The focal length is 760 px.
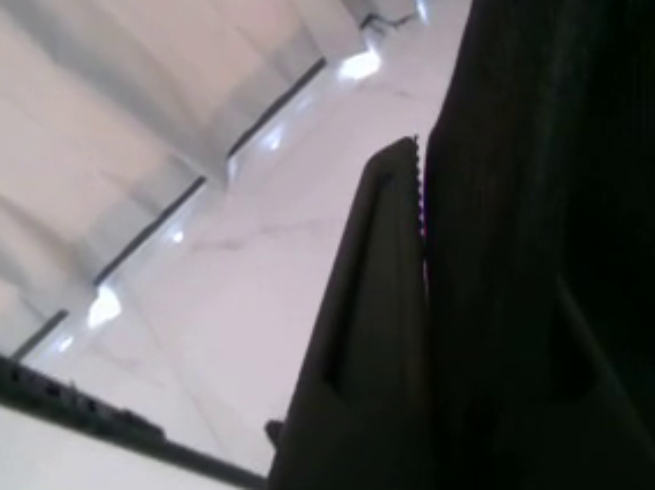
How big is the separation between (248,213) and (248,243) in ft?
0.241

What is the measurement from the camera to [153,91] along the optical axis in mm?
1506

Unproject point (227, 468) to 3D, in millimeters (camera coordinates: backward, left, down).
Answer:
(-924, 116, 264)

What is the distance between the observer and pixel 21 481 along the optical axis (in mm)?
1552

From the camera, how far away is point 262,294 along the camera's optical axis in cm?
148.9

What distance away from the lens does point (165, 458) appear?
0.837 m

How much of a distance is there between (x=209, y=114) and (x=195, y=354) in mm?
509

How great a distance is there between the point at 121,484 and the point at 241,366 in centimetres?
30.6

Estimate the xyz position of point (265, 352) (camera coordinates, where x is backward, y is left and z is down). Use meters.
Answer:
(-1.424, 0.113, 0.197)

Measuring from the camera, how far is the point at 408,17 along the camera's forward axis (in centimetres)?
162.2

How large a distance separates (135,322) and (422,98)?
29.84 inches

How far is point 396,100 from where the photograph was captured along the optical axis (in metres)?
1.552

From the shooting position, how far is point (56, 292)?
1.611 meters

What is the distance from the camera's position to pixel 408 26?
64.14 inches

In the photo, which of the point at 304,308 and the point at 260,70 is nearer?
the point at 304,308

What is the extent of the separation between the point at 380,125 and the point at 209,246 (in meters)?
0.442

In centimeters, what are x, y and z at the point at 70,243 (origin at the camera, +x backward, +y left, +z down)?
(-162.7, 54.2, -0.6)

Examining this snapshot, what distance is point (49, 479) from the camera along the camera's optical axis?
152.2cm

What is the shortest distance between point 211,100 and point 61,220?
40.1cm
